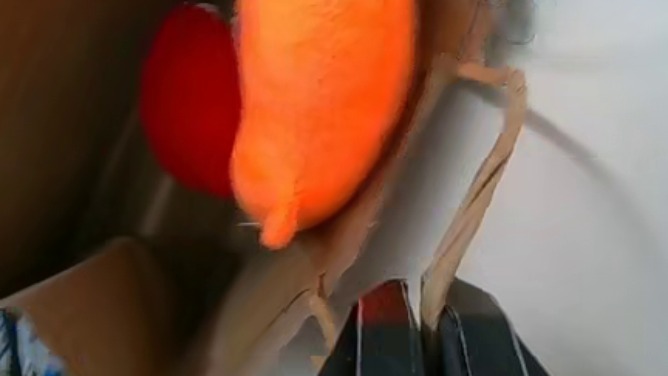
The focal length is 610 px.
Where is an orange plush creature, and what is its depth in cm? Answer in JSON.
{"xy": [327, 8], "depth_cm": 15.4}
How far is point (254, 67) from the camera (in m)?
0.16
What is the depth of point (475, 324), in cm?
7.5
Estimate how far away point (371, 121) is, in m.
0.17
